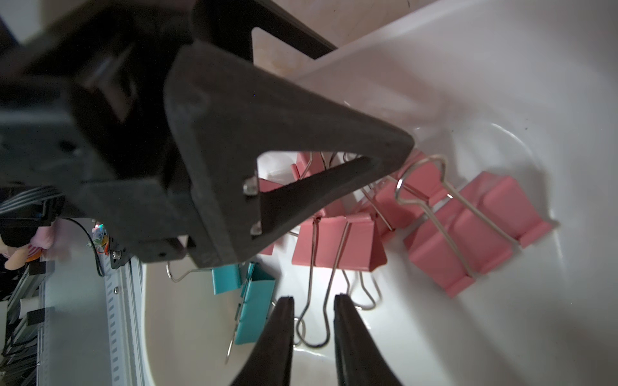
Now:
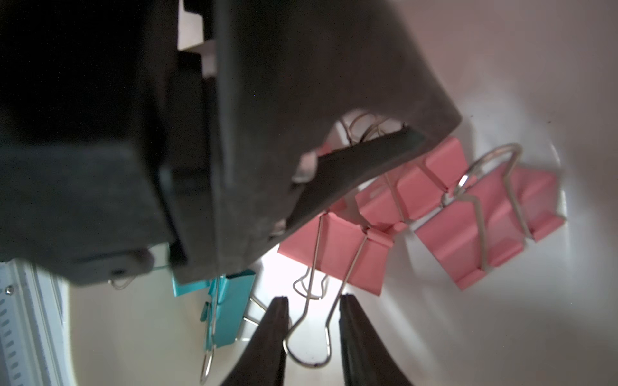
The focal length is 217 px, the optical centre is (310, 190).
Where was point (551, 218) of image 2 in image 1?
[539, 222]
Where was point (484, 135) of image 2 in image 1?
[466, 148]
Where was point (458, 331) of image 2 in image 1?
[457, 338]
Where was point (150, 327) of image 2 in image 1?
[196, 318]
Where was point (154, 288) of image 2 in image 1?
[199, 287]
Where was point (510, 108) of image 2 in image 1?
[486, 121]
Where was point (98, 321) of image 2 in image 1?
[162, 307]
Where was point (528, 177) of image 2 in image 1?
[493, 181]
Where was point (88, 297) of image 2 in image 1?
[156, 288]
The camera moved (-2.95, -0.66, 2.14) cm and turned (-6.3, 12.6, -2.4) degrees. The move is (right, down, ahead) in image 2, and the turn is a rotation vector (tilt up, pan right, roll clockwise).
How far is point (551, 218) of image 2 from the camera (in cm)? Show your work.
Same point in image 1: (539, 222)
Lens distortion: small
Corrected for the turn = (539, 222) rotated by (6.3, -12.6, 2.4) degrees = (454, 201)
Parallax in x = 454 - 551 = -97 px
Pixels from centre = 454 - 310 = 144 px
Depth = (focal length * move right - pixels from centre * move ahead) / parallax = (217 * (-2.95) - 144 * 2.14) / (-97) = (-640.15 - 308.16) / (-97) = -948.31 / (-97) = 9.8 cm
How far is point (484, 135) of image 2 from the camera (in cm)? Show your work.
Same point in image 1: (466, 148)
Lens distortion: small
Corrected for the turn = (466, 148) rotated by (6.3, -12.6, 2.4) degrees = (407, 134)
Parallax in x = 407 - 484 = -77 px
Pixels from centre = 407 - 310 = 97 px
Depth = (focal length * move right - pixels from centre * move ahead) / parallax = (217 * (-2.95) - 97 * 2.14) / (-77) = (-640.15 - 207.58) / (-77) = -847.73 / (-77) = 11.0 cm
